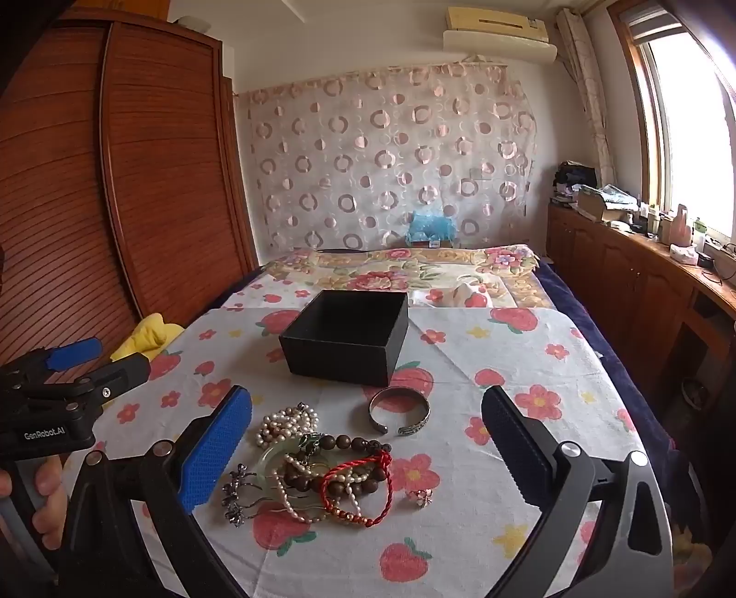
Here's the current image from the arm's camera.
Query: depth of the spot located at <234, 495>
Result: 18.9 centimeters
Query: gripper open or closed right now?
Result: open, jaws wide apart
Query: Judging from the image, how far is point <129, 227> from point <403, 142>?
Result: 182.2 centimeters
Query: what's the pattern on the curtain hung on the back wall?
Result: It has rows of pinkish rings and dots on a pale background.
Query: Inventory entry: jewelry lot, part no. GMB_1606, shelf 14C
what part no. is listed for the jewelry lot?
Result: GMB_1606
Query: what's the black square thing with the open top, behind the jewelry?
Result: It's an empty-looking black box with no lid on.
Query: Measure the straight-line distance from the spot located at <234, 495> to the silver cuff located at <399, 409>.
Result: 18.2 centimeters
